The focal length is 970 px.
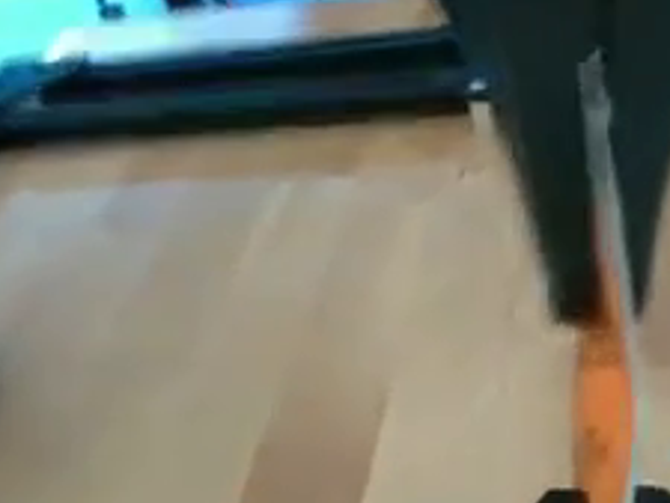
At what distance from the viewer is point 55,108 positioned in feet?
2.071

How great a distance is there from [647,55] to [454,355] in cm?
29.7

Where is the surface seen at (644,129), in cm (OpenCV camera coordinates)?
(3.4, -1.4, 10.5)

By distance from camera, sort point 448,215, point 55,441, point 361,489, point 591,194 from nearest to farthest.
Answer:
point 591,194
point 361,489
point 55,441
point 448,215

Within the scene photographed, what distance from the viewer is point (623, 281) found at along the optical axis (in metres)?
0.101

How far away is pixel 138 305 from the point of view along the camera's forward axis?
483 millimetres

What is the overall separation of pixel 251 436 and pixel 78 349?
4.52 inches

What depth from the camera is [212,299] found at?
47.1 cm

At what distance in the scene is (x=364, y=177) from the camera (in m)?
0.521

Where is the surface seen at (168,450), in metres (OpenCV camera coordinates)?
(-0.065, 0.080, 0.399)

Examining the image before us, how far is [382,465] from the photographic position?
361 mm

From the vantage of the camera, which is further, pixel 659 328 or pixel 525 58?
pixel 659 328

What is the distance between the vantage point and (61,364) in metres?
0.463

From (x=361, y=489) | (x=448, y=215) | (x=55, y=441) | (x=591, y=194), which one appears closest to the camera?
(x=591, y=194)

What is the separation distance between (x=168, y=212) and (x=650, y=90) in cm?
45.2

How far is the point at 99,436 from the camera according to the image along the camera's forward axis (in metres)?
0.416

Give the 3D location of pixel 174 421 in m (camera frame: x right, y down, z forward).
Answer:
(-0.065, 0.071, 0.411)

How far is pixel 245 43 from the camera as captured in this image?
2.110 feet

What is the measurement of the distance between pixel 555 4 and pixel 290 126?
475mm

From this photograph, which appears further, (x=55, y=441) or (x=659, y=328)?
(x=55, y=441)

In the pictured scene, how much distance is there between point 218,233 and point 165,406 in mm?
120

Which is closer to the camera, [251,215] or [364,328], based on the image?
[364,328]

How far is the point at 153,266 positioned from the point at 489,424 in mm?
212
